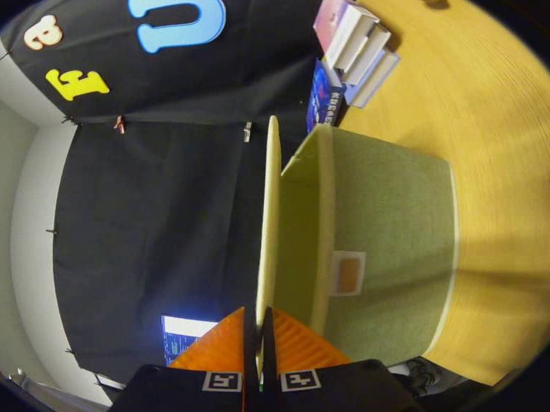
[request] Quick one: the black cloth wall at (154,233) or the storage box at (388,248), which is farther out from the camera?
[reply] I think the black cloth wall.
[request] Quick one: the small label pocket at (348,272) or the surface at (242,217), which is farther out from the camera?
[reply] I think the surface at (242,217).
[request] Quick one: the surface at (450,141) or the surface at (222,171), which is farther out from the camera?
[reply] I think the surface at (222,171).
